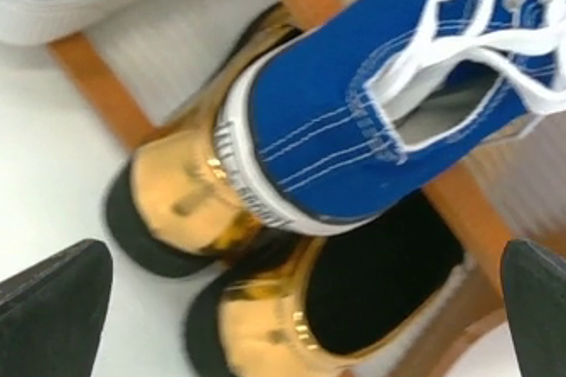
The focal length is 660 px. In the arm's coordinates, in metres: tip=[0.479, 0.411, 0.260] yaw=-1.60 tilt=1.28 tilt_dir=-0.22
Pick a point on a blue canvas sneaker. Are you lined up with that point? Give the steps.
Blue canvas sneaker: at (487, 34)
Going straight down, the gripper lands at: (64, 337)
Gap right in the picture ≈ 0.065 m
Gap up in the picture ≈ 0.078 m
Picture right, in the arm's axes = (cos(yaw), sin(yaw)) = (cos(-1.60), sin(-1.60)) = (-0.029, -1.000)
Picture up, in the arm's axes = (-sin(yaw), cos(yaw)) = (1.000, -0.029)
Move = gap right × picture right + gap up × picture up = 0.065 × (-0.029, -1.000) + 0.078 × (1.000, -0.029) = (0.076, -0.067) m
Goal = tip + move = (0.479, 0.411) + (0.076, -0.067) = (0.555, 0.344) m
Distance to move = √(0.076² + (-0.067)²) = 0.101 m
Lined up (within 0.02 m)? 0.101 ≥ 0.02, so no
